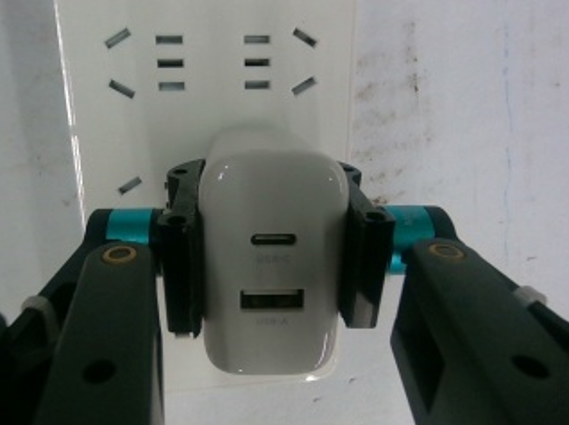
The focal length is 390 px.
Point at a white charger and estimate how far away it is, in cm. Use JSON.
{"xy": [272, 200], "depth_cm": 8.3}
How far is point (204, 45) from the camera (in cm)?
11.2
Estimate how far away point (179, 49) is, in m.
0.111
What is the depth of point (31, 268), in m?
0.153
